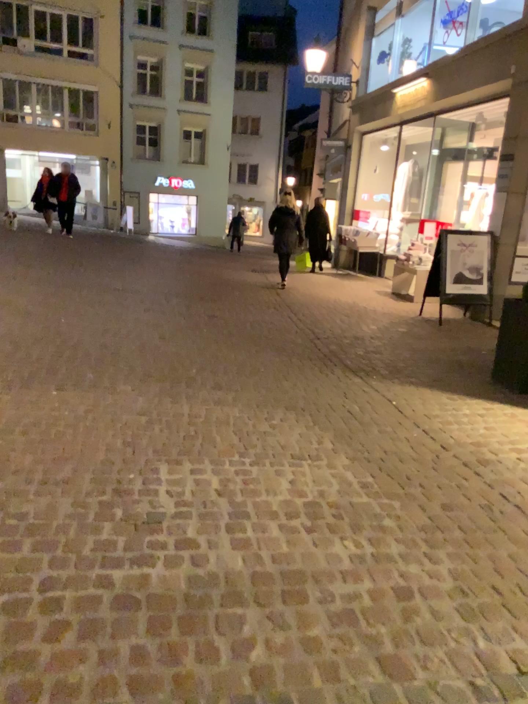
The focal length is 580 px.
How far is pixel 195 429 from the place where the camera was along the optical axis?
3328 millimetres

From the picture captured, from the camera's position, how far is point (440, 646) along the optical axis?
183 centimetres

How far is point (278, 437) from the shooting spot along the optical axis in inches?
132

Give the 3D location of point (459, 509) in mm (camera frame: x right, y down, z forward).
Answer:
(923, 774, 2725)

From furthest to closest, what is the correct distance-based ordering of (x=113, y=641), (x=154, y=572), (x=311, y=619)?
(x=154, y=572)
(x=311, y=619)
(x=113, y=641)

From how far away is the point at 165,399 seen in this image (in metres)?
3.72

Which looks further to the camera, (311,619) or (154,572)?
(154,572)

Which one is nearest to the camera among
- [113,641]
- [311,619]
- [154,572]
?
[113,641]

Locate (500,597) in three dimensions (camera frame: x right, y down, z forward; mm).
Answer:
(865, 919, 2109)

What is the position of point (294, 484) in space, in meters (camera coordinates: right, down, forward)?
(0.15, 0.67, 2.79)

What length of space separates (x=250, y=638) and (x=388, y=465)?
154 cm

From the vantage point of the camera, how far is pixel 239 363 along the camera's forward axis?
15.4 feet

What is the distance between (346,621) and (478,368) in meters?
3.51

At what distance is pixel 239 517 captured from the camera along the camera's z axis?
8.01 feet

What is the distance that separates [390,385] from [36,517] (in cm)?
294

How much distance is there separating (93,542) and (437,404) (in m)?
2.74

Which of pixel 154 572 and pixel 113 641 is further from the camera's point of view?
pixel 154 572

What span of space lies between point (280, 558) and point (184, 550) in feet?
1.19

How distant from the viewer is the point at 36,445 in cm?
287

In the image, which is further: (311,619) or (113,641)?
(311,619)

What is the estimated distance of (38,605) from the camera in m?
1.82

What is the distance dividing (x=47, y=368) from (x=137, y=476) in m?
1.62

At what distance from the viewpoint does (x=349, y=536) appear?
238 cm
